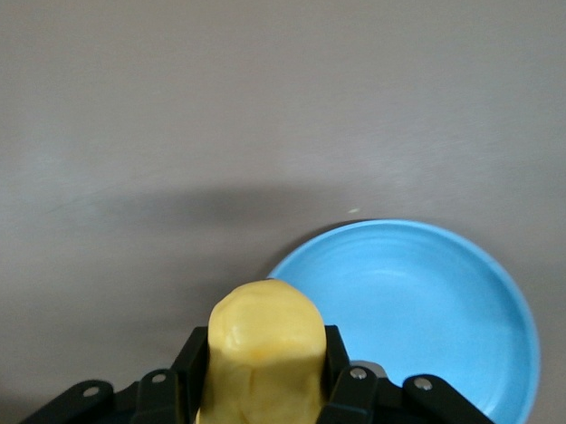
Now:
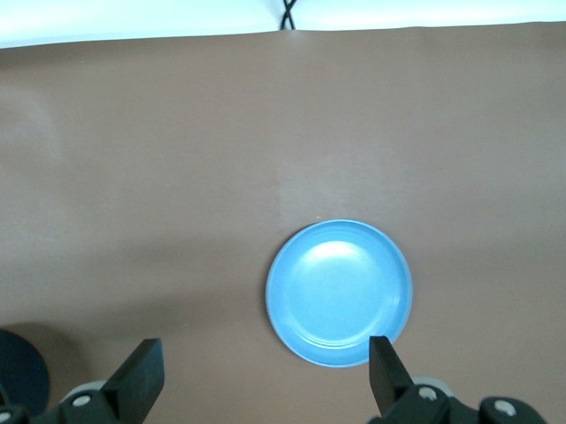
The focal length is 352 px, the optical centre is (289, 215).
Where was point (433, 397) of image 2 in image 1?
on the gripper
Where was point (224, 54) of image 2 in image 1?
out of view
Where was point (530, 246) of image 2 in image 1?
out of view
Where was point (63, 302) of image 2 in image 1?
out of view
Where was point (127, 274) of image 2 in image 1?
[30, 287]
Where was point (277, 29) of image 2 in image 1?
out of view
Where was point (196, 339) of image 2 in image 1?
hidden
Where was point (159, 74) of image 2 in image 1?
out of view
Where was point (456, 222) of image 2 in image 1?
out of view
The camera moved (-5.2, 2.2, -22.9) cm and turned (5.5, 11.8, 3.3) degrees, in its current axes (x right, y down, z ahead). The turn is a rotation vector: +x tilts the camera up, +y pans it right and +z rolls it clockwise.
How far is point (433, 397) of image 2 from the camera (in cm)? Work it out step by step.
Match in image 1: it moves with the camera, so can't triangulate
Estimated depth ≈ 10.1 cm
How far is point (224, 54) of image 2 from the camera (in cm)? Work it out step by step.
Match in image 1: out of view, so can't triangulate
Estimated depth ≈ 47.8 cm
